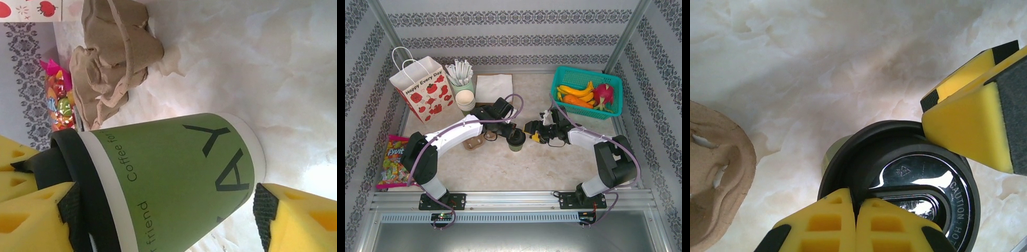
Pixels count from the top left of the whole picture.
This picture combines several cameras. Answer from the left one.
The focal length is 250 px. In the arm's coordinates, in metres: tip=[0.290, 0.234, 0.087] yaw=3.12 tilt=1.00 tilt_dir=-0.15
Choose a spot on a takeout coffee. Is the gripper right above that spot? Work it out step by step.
Takeout coffee: pixel (176, 181)
Spot straight below the gripper: (297, 138)
Offset right in the image ≈ -0.013 m
Offset up in the image ≈ -0.006 m
Image right, in the arm's axes = (cos(yaw), sin(yaw)) = (cos(3.12), sin(3.12)) = (-1.000, 0.022)
Image up, in the arm's axes = (-sin(yaw), cos(yaw)) = (-0.022, -1.000)
Move = offset right × image right + offset up × image up = -0.013 × (-1.000, 0.022) + (-0.006) × (-0.022, -1.000) = (0.013, 0.006) m
New position = tip + move = (0.290, 0.234) + (0.013, 0.006) = (0.303, 0.240) m
Length of the move = √(0.013² + 0.006²) = 0.014 m
Lined up (within 0.02 m)? 0.014 < 0.02, so yes
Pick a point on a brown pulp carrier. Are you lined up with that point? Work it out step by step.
Brown pulp carrier: pixel (115, 53)
Spot straight below the gripper: (297, 138)
Offset right in the image ≈ -0.205 m
Offset up in the image ≈ 0.021 m
Image right, in the arm's axes = (cos(yaw), sin(yaw)) = (cos(3.12), sin(3.12)) = (-1.000, 0.022)
Image up, in the arm's axes = (-sin(yaw), cos(yaw)) = (-0.022, -1.000)
Move = offset right × image right + offset up × image up = -0.205 × (-1.000, 0.022) + 0.021 × (-0.022, -1.000) = (0.205, -0.026) m
New position = tip + move = (0.290, 0.234) + (0.205, -0.026) = (0.495, 0.208) m
Length of the move = √(0.205² + (-0.026)²) = 0.207 m
Lined up (within 0.02 m)? 0.207 ≥ 0.02, so no
